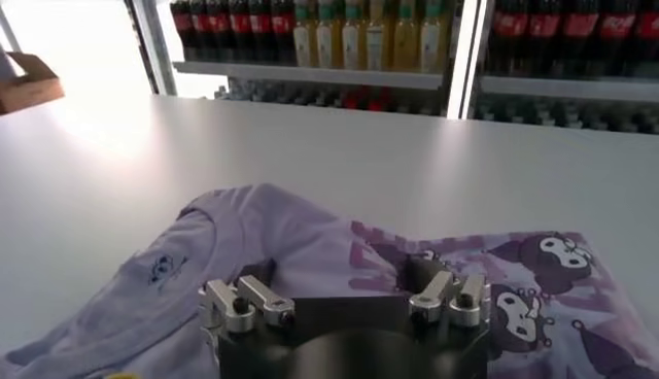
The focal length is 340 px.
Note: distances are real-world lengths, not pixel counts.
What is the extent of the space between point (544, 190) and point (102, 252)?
0.380 metres

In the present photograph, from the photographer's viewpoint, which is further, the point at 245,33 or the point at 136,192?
the point at 245,33

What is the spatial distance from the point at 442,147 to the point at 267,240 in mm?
240

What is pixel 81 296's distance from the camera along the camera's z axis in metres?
0.230

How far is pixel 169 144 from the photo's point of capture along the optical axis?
1.390 feet

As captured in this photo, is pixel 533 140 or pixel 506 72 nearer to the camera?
pixel 533 140

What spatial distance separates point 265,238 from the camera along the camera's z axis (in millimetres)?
244

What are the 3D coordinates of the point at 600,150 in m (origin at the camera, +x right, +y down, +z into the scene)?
(0.292, -0.047, 0.369)

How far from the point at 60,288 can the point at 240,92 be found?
3.827ft

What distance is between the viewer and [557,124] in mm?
941

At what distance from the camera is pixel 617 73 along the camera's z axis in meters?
0.798

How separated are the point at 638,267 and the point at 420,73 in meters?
0.771

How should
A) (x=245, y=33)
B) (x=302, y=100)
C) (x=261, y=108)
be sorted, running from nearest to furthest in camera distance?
(x=261, y=108) → (x=245, y=33) → (x=302, y=100)

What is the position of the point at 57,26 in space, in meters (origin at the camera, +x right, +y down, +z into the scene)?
(-1.736, -1.054, 2.132)

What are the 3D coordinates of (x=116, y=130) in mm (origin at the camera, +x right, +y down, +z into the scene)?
(-299, -88, 468)

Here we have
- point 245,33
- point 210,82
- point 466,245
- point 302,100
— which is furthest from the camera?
point 210,82

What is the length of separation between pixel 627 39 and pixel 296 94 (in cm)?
95.9

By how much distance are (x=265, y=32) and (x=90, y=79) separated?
1921 mm

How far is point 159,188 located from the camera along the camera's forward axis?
0.339 metres

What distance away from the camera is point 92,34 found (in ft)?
6.828

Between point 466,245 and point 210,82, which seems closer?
point 466,245

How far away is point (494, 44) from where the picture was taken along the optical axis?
846mm

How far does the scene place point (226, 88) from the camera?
1399 mm
